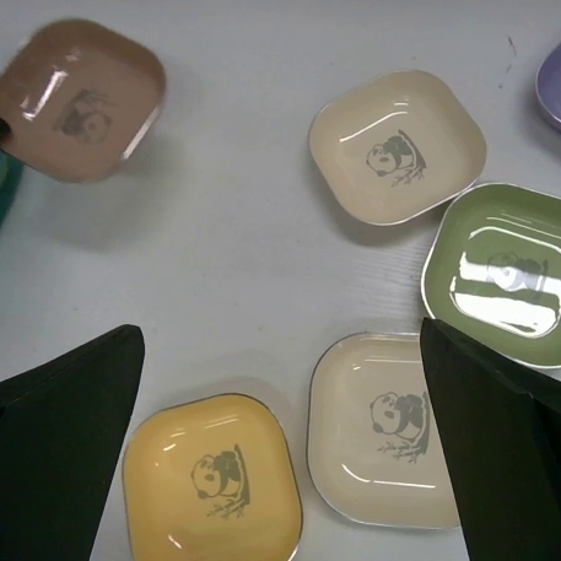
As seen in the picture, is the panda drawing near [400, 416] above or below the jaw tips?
below
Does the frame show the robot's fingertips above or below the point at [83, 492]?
above
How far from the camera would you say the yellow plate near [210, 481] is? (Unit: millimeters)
409
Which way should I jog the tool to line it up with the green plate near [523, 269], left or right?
right
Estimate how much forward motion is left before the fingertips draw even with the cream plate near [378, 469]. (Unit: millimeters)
47
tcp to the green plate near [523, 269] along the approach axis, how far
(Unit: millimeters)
187
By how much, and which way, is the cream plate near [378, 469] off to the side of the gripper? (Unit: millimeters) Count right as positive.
71
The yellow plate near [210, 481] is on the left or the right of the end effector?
left
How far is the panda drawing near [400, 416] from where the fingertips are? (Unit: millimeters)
290
